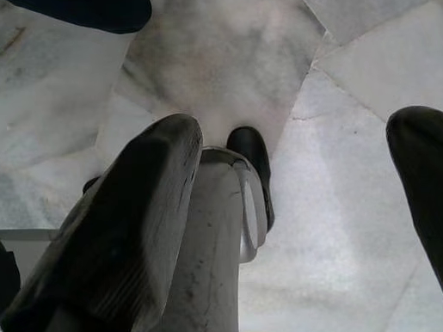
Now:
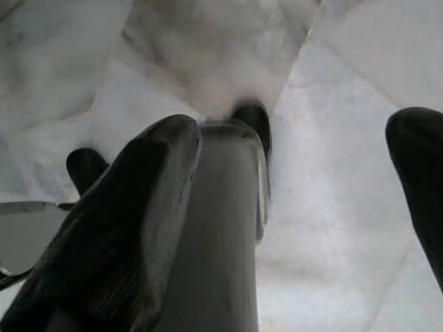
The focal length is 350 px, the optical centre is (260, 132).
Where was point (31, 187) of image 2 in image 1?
[38, 222]
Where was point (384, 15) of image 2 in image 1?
[388, 46]
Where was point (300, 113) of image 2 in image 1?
[304, 145]
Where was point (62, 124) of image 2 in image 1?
[65, 159]
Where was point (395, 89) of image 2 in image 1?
hidden
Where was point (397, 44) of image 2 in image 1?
[401, 74]
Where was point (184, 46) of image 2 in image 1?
[186, 79]
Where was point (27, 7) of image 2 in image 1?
[25, 43]
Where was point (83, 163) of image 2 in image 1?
hidden
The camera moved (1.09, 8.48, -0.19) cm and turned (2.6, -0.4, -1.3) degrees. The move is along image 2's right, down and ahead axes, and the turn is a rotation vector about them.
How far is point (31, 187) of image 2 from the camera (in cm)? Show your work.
Match in image 1: (38, 222)
Lens distortion: small
With the camera's turn undone = (38, 222) rotated by (-2.6, 0.4, 1.3) degrees = (36, 234)
Disparity in y = 234 − 187 = 47 px
Pixels from centre = 234 − 132 = 102 px
Depth = (focal length × move down − pixels from centre × move ahead) / disparity = (350 × 8.48 − 102 × (-0.19)) / 47 = (2968 − (-19.38)) / 47 = 2987.38 / 47 = 63.6 cm
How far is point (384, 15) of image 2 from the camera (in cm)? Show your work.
Match in image 1: (388, 46)
Lens distortion: small
With the camera's turn undone = (388, 46) rotated by (-2.6, 0.4, 1.3) degrees = (391, 65)
Disparity in y = 65 − 15 = 50 px
Pixels from centre = 65 − 132 = -67 px
Depth = (focal length × move down − pixels from centre × move ahead) / disparity = (350 × 8.48 − (-67) × (-0.19)) / 50 = (2968 − 12.73) / 50 = 2955.27 / 50 = 59.1 cm
